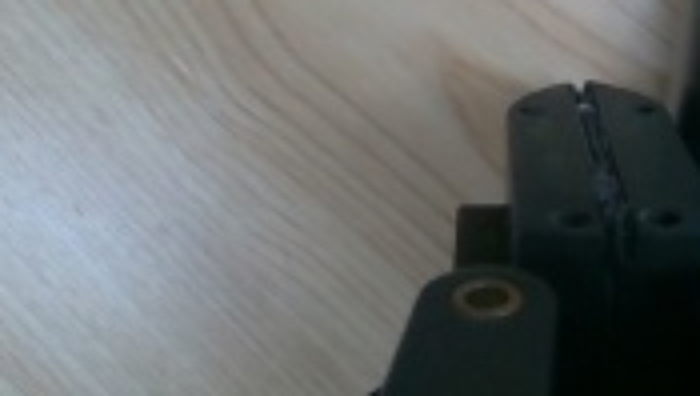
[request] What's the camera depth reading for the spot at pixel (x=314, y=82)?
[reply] I'd estimate 123 mm.
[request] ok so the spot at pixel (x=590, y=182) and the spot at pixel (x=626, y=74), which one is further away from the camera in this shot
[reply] The spot at pixel (x=626, y=74), it's more distant.
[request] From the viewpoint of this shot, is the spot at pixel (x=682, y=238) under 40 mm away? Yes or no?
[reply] No
